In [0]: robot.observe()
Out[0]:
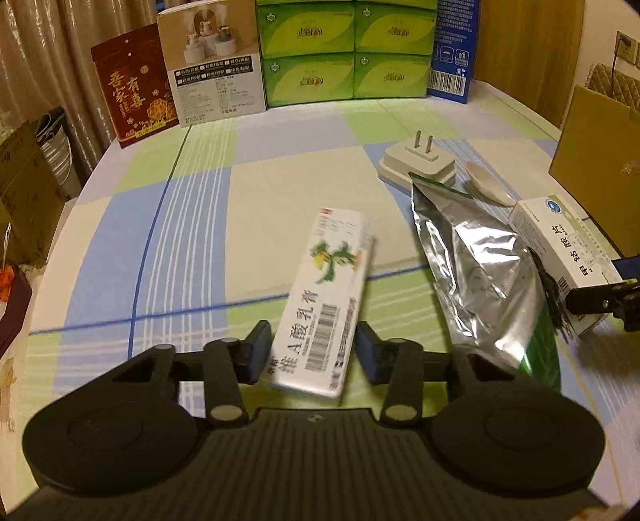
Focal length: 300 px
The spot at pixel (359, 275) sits 171 mm from the camera.
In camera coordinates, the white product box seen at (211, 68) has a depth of 333 mm.
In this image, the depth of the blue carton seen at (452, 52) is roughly 372 mm.
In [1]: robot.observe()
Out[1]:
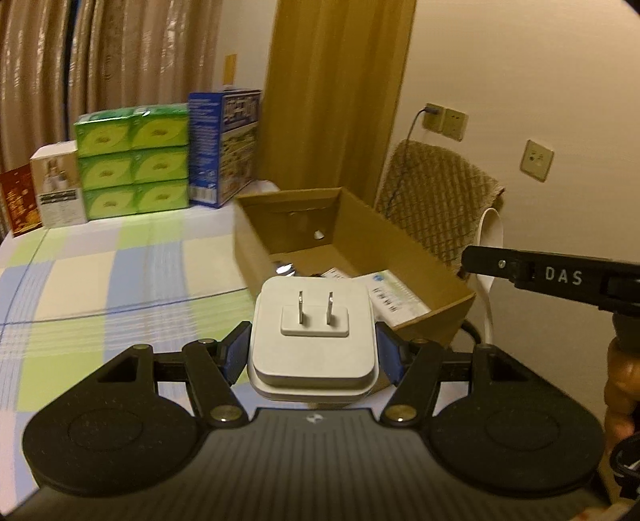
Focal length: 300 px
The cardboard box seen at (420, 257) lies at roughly 414 mm from the camera.
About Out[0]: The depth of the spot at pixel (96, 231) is 246 mm.
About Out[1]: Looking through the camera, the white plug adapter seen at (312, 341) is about 125 mm away.
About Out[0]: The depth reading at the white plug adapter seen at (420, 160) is 248 mm.
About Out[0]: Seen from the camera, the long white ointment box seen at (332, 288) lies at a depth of 166 mm.
